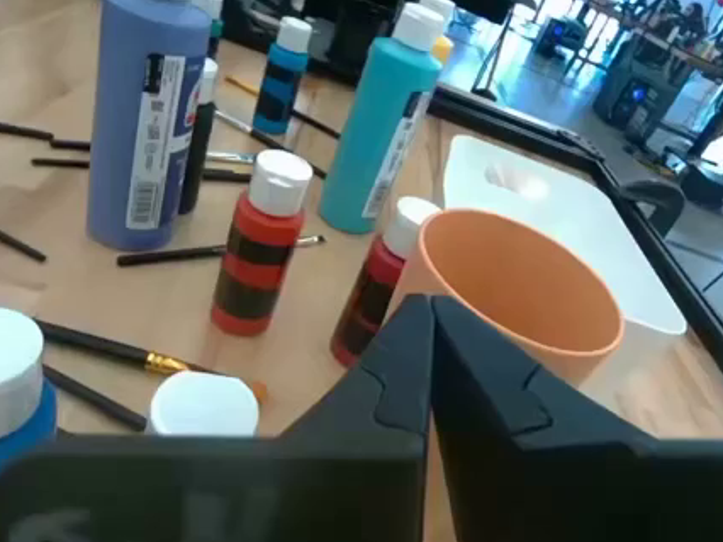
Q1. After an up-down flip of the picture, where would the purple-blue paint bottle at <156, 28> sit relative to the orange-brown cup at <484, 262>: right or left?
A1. Left.

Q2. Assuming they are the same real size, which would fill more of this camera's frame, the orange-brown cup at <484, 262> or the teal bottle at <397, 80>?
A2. The orange-brown cup.

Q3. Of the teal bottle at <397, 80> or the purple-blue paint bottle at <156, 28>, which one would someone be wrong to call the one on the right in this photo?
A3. The purple-blue paint bottle.

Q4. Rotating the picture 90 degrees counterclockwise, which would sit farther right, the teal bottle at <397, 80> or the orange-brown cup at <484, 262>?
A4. The orange-brown cup.

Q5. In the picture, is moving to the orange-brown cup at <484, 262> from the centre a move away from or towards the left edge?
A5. Away from.

